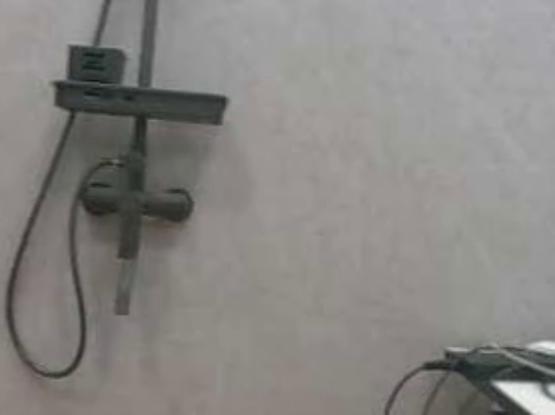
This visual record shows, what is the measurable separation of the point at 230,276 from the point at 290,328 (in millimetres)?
141

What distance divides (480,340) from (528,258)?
0.163 metres

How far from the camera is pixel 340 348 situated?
1404 mm

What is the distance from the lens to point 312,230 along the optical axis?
139.2 cm

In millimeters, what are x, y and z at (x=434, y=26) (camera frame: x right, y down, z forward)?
(255, -295, 1394)

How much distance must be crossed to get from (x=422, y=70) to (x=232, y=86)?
31.9 centimetres

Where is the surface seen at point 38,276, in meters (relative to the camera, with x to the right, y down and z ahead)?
(-0.422, 0.121, 1.354)

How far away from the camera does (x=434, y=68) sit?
1397 mm

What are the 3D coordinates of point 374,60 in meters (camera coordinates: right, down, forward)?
(0.157, -0.241, 1.388)

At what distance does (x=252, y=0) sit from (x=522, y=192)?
563 millimetres

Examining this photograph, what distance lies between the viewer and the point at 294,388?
1400mm

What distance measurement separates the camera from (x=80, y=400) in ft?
4.495

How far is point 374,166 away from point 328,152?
3.24 inches

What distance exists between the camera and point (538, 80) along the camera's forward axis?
1.412 m

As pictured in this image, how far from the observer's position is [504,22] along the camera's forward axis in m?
1.403

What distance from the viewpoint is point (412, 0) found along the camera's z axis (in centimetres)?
138.9

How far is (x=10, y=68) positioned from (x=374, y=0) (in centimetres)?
62.0

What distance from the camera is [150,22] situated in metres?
1.296
